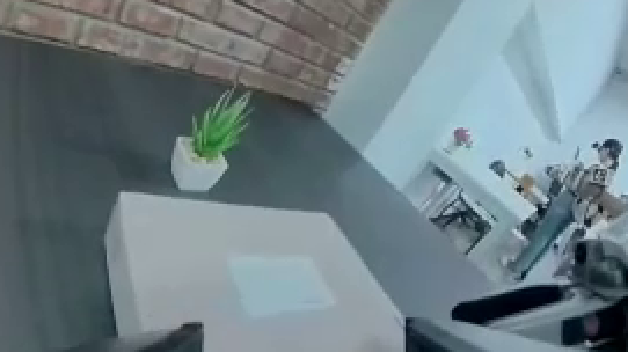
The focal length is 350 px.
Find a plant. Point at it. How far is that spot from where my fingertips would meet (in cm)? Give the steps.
Where the fingertips would meet: at (326, 313), depth ≈ 11.0 cm
Plant: at (221, 123), depth ≈ 38.7 cm
Forward = object depth − fingertip depth = 38.7 − 11.0 = 27.7 cm
Right of the fingertips ≈ -9.9 cm
Down from the fingertips ≈ -8.7 cm
Distance = √(forward² + right² + down²) = √(27.7² + (-9.9)² + (-8.7)²) = 30.7 cm
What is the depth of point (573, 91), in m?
2.71
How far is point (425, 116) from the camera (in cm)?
107.6
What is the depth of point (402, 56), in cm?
92.5
